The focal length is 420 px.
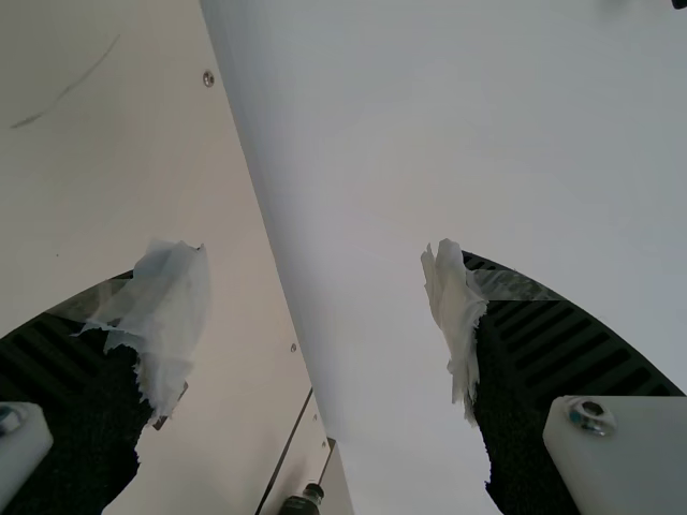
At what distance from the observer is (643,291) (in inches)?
17.68

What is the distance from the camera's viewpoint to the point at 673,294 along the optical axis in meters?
0.44

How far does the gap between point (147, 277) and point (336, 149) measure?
0.39 m

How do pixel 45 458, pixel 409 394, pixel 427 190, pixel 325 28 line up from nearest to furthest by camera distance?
1. pixel 45 458
2. pixel 325 28
3. pixel 427 190
4. pixel 409 394

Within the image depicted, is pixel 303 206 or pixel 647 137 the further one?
pixel 303 206

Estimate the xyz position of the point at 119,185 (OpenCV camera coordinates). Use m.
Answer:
(-0.172, -0.050, 0.319)

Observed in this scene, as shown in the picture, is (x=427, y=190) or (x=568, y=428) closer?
(x=568, y=428)

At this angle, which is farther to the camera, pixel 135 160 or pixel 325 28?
pixel 325 28

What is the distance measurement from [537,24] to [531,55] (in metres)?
0.02

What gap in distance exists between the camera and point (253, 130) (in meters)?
0.49

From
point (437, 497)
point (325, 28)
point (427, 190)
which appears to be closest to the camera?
point (325, 28)

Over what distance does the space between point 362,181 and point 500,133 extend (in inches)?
6.33

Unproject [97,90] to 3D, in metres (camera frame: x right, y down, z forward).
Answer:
(-0.171, -0.111, 0.288)

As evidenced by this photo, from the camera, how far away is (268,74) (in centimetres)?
43.9

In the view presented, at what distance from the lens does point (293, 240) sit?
23.39 inches

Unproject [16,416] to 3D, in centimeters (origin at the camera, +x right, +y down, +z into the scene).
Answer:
(-5.1, 2.6, 6.4)

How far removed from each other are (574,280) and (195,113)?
17.19 inches

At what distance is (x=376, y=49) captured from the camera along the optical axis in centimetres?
38.7

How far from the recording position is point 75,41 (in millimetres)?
268

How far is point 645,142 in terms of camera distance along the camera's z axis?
1.167 ft

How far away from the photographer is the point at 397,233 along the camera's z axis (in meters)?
0.52

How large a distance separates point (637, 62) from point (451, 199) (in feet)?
0.65

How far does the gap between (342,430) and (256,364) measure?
0.46 meters
